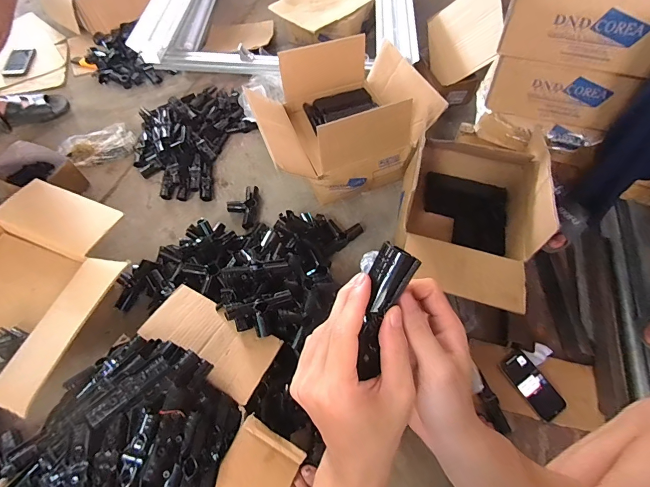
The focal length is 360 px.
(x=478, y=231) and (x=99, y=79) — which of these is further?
(x=99, y=79)

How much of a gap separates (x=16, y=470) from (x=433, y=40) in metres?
1.59

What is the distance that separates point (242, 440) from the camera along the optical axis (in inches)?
24.46

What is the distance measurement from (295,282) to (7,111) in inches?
46.17

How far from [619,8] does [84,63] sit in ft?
5.34

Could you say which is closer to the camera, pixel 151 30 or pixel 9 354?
pixel 9 354

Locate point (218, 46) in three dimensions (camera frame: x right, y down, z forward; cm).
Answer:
(-44.1, -81.9, 149.7)

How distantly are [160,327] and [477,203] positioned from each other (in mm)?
875

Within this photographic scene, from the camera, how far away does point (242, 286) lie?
2.481 feet

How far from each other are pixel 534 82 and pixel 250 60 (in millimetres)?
834

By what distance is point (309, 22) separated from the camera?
1337 mm

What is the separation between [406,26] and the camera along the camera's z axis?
1208 millimetres

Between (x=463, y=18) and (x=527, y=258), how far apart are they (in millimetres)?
891

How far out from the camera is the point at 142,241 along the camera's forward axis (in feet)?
3.23

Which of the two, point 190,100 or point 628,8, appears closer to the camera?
point 628,8

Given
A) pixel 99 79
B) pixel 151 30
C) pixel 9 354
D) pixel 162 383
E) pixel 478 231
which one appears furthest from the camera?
pixel 99 79

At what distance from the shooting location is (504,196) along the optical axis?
1016mm

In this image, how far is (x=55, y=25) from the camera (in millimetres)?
1503

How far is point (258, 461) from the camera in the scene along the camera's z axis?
0.63m

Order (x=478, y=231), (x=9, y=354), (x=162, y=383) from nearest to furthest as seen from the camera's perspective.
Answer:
1. (x=162, y=383)
2. (x=9, y=354)
3. (x=478, y=231)

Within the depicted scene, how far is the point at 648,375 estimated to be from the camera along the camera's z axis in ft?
2.53

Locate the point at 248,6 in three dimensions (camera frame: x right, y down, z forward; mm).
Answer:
(-356, -1105, 1679)

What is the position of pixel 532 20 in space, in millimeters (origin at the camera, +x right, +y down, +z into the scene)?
(406, -437, 707)
